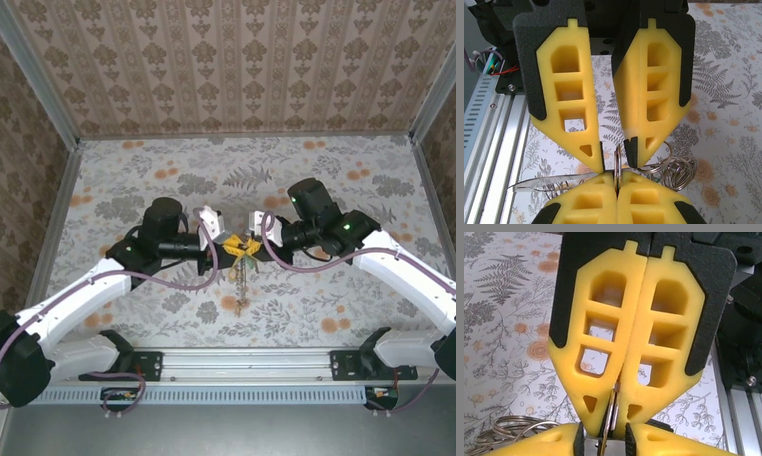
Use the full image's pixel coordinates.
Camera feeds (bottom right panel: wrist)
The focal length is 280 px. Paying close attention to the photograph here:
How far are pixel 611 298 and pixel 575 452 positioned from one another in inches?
2.04

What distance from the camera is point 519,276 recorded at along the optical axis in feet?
1.700

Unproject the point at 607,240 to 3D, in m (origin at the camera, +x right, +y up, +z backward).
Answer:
(-0.002, 0.031, -0.083)

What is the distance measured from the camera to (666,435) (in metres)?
0.082

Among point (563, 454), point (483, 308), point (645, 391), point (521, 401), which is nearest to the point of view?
point (563, 454)

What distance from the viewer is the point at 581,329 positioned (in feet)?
0.290

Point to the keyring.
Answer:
(613, 408)

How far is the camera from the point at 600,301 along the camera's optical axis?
10.1 cm

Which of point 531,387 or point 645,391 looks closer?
point 645,391

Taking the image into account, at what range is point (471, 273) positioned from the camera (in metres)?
0.506

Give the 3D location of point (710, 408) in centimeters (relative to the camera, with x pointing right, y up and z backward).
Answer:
(12.8, -8.4, -37.8)

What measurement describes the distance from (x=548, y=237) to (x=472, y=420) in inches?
17.73

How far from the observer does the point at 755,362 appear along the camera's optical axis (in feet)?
1.407

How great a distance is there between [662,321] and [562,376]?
36 millimetres

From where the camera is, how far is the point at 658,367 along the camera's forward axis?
10.0 centimetres

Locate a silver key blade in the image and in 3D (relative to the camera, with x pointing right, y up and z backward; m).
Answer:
(603,446), at (-0.003, -0.034, -0.096)

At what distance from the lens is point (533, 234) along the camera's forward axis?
24.78 inches

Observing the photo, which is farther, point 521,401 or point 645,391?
point 521,401
